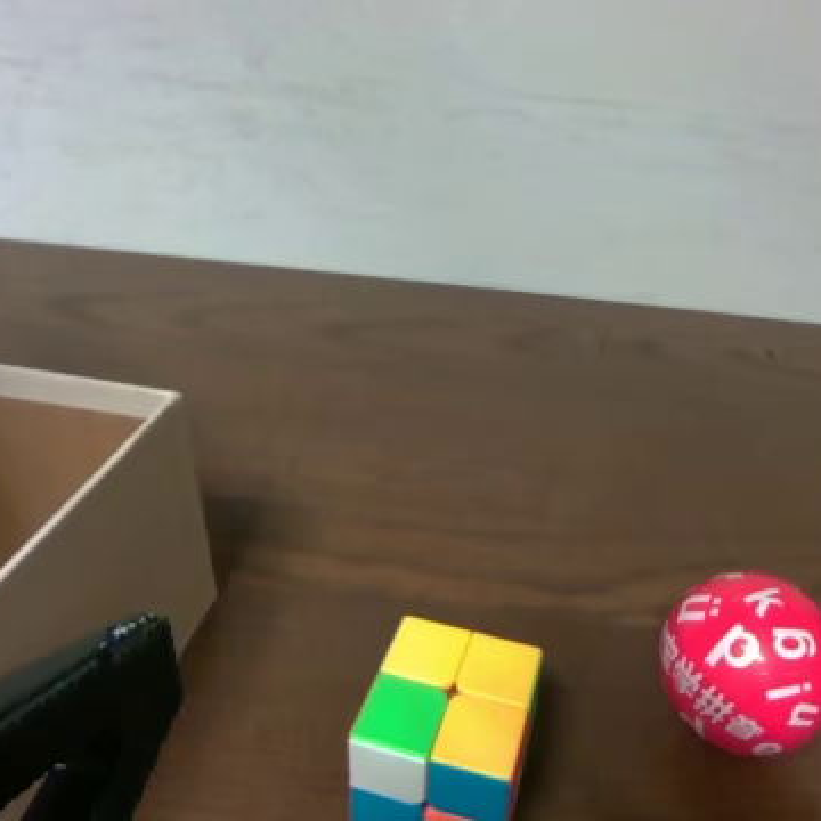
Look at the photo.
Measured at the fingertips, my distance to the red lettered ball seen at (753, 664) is 17.3 cm.
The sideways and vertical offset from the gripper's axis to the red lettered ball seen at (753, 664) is 7.7 cm right and 10.5 cm down.
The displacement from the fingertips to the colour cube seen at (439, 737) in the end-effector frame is 2.2 cm left, 10.4 cm down and 8.2 cm forward.
